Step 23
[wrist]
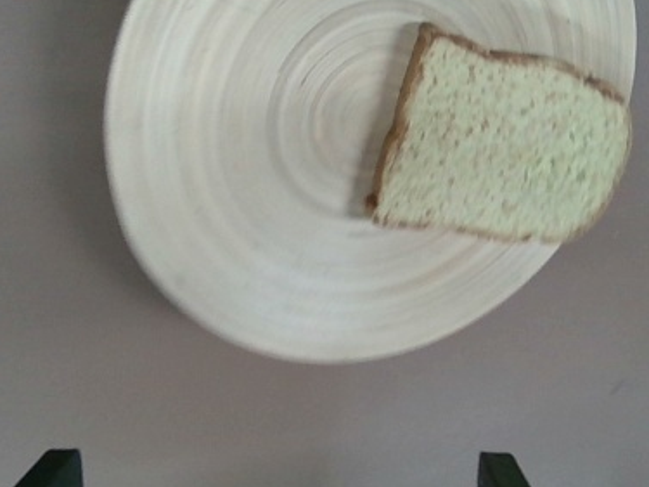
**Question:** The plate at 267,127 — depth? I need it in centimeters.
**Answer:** 37.0 cm

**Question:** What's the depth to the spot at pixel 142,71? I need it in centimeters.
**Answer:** 31.6 cm

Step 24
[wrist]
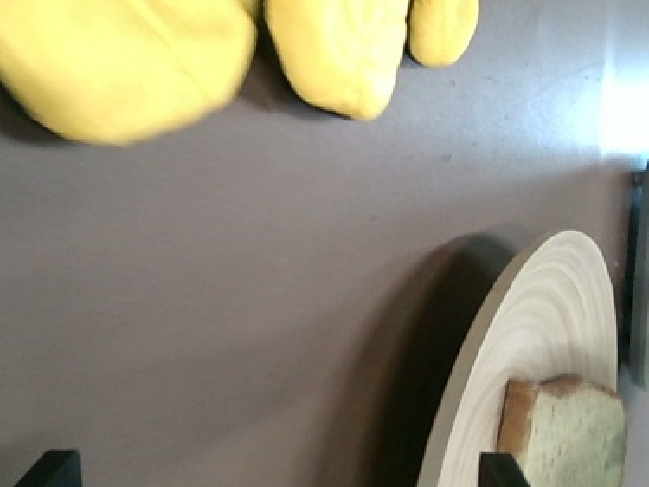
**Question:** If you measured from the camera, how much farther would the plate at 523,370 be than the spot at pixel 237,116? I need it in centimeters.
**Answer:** 15.6 cm

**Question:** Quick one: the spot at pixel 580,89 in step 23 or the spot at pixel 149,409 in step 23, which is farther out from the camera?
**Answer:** The spot at pixel 149,409 in step 23

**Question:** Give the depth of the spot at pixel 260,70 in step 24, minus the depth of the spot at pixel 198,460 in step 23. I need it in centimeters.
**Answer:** -26.8 cm

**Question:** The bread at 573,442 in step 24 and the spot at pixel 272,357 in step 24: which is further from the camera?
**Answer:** The bread at 573,442 in step 24

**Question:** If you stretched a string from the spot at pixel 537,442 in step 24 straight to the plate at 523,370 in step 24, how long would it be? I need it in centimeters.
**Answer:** 3.9 cm

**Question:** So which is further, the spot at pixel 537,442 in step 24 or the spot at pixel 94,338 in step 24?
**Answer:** The spot at pixel 537,442 in step 24

